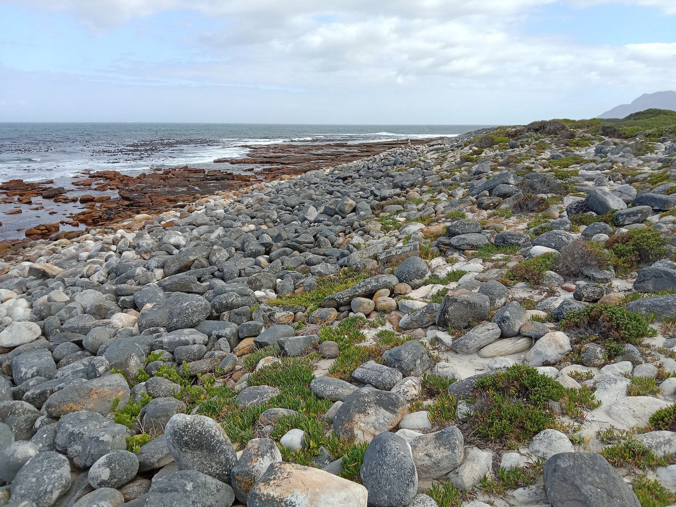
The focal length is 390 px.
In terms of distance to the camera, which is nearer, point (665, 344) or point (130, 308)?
point (665, 344)

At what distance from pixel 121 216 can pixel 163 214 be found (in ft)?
12.1

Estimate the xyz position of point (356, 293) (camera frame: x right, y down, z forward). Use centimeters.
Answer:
(36, 79, 768)

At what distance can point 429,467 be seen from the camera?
3479 millimetres

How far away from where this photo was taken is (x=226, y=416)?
4707mm

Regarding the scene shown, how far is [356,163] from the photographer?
121 feet

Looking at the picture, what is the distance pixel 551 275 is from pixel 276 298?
5667mm

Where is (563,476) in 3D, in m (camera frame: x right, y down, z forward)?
(1.70, 1.68, 2.94)

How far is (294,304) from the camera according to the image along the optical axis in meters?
8.31

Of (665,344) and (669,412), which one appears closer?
(669,412)

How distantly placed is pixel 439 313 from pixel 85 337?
630 cm

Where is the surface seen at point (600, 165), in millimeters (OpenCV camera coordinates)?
(11236, -3769, 16641)

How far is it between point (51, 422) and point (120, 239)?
1211 centimetres

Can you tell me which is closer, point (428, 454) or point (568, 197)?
point (428, 454)

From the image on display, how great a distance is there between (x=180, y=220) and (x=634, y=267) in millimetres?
16825

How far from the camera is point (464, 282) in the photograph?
744 centimetres

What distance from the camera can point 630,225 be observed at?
8.68 metres

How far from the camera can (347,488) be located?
3135 millimetres

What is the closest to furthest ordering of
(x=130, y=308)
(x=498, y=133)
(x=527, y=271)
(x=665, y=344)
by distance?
(x=665, y=344) < (x=527, y=271) < (x=130, y=308) < (x=498, y=133)

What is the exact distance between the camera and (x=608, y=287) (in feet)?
20.5

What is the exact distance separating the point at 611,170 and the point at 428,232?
967cm

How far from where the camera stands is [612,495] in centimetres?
278

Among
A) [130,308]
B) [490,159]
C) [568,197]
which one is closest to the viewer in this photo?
[130,308]
